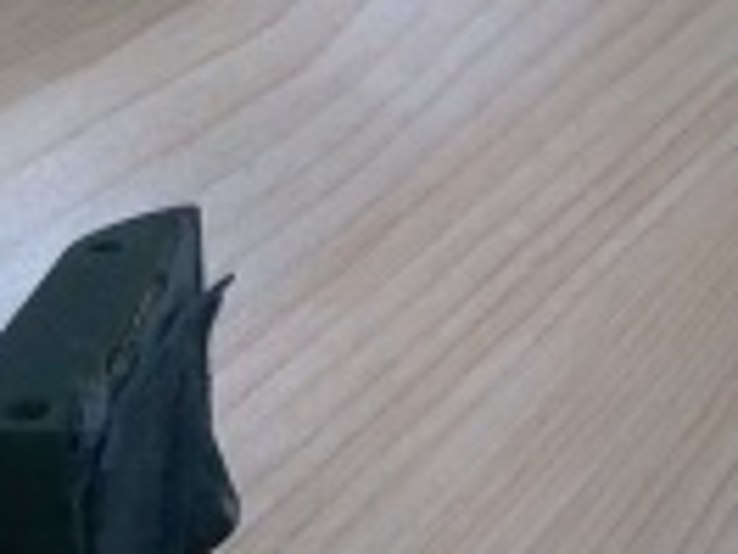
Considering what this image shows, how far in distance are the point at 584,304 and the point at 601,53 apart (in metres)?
0.05

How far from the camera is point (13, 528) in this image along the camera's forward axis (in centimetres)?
7.4

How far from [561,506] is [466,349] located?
1.11 inches

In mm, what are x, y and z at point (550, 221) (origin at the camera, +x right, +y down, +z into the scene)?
(31, -9, 204)

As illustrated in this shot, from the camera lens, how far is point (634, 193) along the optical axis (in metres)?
0.21

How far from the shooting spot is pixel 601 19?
0.733 ft

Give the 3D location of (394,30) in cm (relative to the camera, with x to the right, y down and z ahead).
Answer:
(0.4, -4.2, 20.6)

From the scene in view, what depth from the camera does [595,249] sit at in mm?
205

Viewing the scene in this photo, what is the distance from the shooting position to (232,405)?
0.568 feet

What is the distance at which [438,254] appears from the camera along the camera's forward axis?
0.19m

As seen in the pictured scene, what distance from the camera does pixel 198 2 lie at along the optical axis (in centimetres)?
19.5

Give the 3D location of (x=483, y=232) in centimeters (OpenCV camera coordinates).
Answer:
(1.9, -0.7, 19.8)

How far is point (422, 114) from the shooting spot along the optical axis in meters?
0.20

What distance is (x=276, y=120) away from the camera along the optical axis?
0.19m
